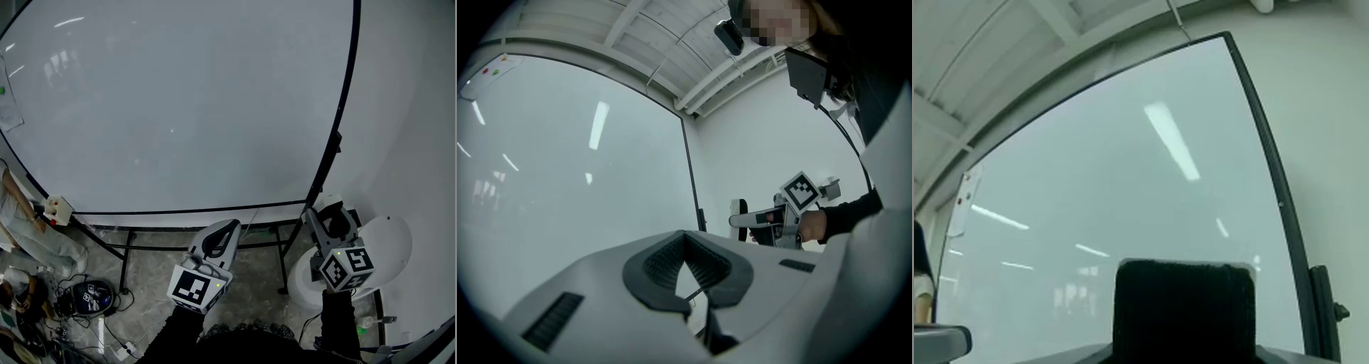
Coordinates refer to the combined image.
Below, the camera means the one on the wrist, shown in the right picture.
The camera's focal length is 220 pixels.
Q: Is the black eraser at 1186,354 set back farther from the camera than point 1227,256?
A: no
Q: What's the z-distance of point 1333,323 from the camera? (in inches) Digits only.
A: 6.0
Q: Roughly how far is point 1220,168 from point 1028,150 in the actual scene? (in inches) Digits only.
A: 23.2
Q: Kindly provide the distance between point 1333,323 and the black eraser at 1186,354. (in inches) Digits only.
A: 8.8
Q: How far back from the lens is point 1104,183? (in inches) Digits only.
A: 17.2
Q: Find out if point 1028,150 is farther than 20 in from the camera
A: yes
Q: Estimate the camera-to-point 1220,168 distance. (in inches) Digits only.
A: 13.0
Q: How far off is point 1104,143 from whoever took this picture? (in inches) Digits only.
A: 19.6
